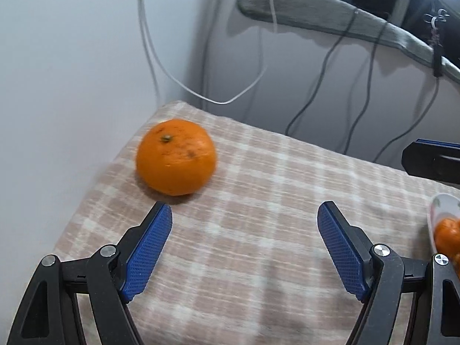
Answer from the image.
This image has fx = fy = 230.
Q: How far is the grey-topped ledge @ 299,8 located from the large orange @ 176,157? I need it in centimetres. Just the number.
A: 32.7
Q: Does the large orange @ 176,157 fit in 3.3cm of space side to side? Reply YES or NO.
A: NO
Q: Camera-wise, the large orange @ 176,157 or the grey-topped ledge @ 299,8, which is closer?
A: large orange
